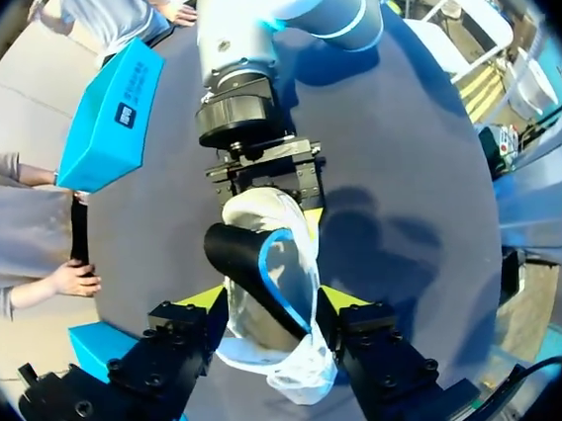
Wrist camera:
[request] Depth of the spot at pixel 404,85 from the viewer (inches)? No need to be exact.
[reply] Estimated at 10 in.
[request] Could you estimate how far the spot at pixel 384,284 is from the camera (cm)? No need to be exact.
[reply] I'd estimate 23 cm.
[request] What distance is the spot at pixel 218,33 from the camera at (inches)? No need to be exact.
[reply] I'd say 6 in.
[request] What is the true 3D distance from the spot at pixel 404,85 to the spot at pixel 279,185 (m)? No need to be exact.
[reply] About 0.26 m apart.
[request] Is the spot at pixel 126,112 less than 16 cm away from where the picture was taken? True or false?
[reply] False
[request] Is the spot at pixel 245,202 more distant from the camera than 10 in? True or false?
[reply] False
